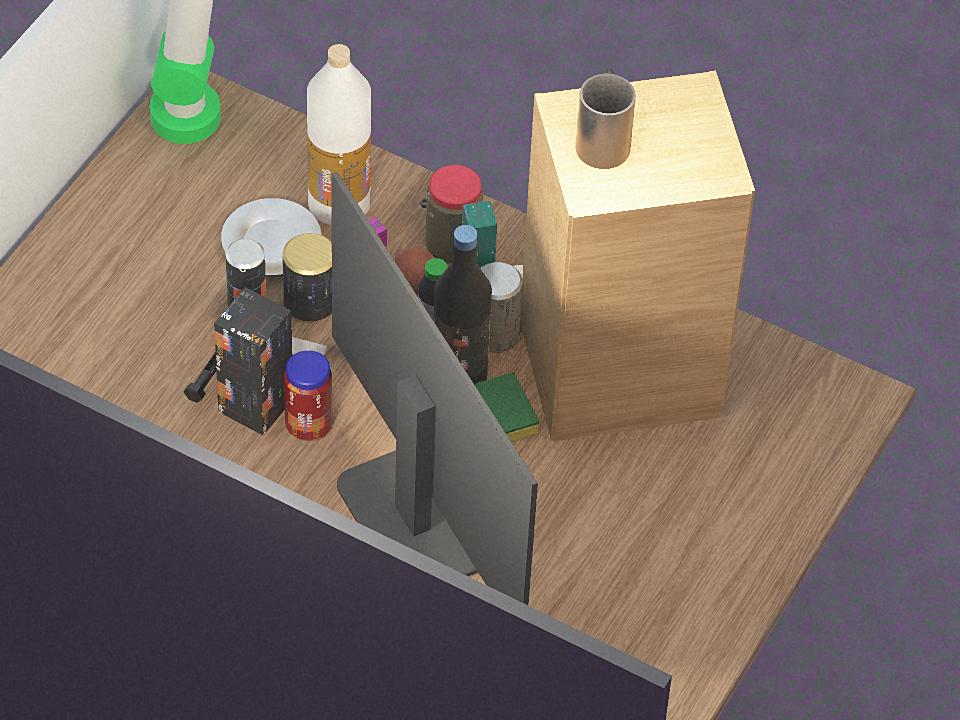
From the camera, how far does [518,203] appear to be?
5.678 meters

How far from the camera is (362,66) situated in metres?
5.857

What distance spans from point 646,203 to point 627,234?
5.3 cm

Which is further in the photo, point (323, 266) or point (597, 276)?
point (323, 266)

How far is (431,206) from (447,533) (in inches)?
19.41

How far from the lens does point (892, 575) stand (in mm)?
5239

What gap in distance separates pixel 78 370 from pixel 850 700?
1.303 meters

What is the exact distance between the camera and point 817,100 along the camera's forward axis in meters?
5.842

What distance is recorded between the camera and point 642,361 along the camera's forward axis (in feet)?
14.644

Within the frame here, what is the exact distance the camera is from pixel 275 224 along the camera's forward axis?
15.678 feet

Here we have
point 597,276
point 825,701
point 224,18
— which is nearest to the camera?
point 597,276

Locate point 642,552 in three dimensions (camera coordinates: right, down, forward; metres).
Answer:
(0.214, 0.253, 4.459)

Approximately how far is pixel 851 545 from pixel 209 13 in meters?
1.348

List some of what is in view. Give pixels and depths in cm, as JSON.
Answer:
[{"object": "sponge", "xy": [509, 405], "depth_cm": 456.6}, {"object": "bolt", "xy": [201, 382], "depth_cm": 458.4}]

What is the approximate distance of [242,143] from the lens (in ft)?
15.994

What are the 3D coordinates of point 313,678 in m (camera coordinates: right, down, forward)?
(-0.211, 0.405, 4.308)

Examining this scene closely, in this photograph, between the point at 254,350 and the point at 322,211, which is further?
the point at 322,211

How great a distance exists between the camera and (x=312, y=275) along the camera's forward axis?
4.594 metres
